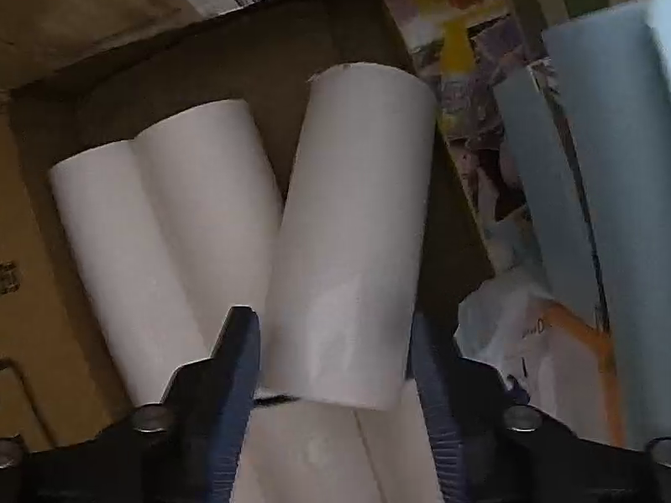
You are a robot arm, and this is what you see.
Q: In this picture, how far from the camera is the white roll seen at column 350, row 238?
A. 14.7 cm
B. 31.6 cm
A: A
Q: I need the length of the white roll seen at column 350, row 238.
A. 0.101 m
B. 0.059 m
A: A
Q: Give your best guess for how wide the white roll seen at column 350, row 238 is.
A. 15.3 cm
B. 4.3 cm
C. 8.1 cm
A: B
